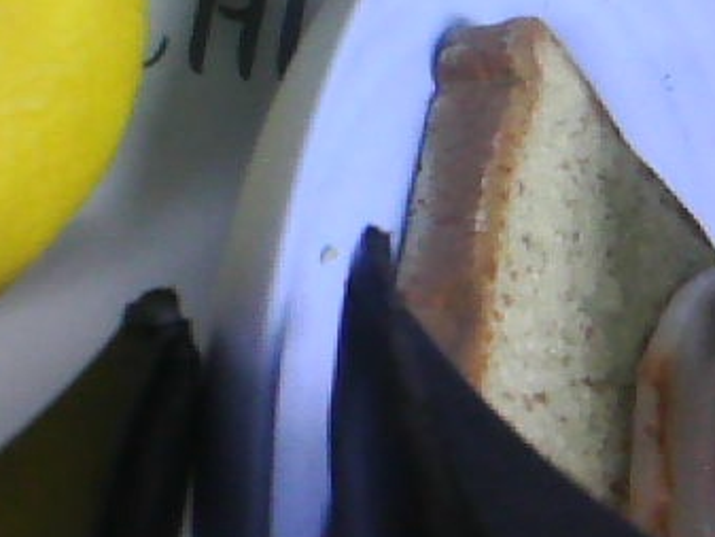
The picture puts the surface at (493, 179) at a depth of seventeen centimetres.
Of the pair the surface at (138, 380) and the surface at (71, 136), the one farther out is the surface at (71, 136).
The depth of the surface at (166, 49) exceeds that of the surface at (15, 39) by eight centimetres.
